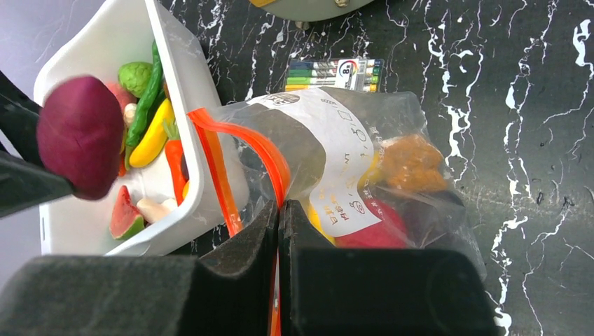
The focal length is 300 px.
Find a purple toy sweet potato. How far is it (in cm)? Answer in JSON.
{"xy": [81, 122], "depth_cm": 17.9}
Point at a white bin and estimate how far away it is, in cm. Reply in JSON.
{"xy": [112, 42], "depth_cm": 54.7}
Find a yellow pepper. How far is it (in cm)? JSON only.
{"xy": [145, 153], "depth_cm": 55.9}
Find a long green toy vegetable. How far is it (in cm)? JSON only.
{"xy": [149, 94], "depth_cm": 56.6}
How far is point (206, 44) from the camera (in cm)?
58.3
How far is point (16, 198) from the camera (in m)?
0.191
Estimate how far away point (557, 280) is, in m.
0.290
